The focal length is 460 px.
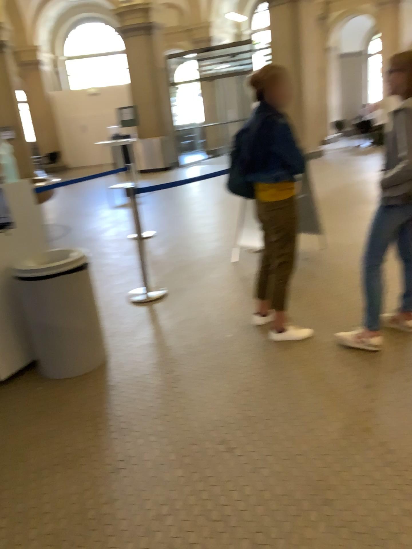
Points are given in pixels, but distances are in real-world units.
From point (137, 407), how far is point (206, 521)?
2.83ft

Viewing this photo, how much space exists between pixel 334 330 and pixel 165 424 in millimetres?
1356

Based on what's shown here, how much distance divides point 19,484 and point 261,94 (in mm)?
2326

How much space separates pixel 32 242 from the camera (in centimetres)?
306

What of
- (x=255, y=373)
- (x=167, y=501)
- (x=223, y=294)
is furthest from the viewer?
(x=223, y=294)

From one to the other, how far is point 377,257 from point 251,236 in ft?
7.65

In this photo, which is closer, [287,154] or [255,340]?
[287,154]

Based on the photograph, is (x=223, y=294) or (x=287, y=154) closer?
(x=287, y=154)

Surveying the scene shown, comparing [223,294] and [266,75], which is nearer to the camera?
[266,75]

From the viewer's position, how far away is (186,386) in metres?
2.62

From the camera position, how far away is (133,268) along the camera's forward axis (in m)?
4.75

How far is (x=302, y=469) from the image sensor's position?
1.92 metres

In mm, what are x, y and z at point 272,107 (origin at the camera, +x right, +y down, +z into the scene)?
(373, -940, 2604)

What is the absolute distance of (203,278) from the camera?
431cm

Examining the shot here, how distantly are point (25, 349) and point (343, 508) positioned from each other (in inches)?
85.1

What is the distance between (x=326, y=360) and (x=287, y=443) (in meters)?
0.76

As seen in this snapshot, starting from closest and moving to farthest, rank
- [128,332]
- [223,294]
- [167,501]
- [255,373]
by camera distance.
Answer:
1. [167,501]
2. [255,373]
3. [128,332]
4. [223,294]

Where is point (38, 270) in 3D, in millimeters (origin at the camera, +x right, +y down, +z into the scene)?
(-981, -16, 2678)

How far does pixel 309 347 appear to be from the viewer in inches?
113

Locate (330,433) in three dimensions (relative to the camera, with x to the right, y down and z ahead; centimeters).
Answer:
(57, 74, 212)

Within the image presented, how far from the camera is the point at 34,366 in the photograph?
3.04m

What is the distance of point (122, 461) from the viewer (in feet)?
6.84

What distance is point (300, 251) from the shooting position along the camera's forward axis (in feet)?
15.6
